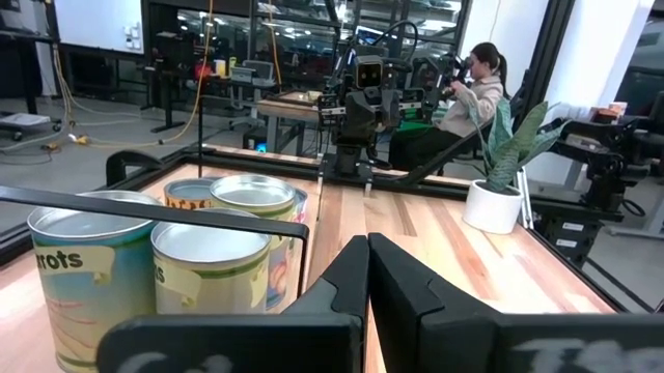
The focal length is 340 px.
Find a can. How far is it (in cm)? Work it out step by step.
Location: (211, 259)
Endpoints: (155, 267), (267, 267)
Size in the image = 267 − 155 = 112 px
True size ≈ 6.1 cm
Depth = focal length × true size ÷ size in the image = 340 × 6.1 ÷ 112 = 18.5 cm
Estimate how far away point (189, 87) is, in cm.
395.4
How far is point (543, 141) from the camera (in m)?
0.556
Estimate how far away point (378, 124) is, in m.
0.591
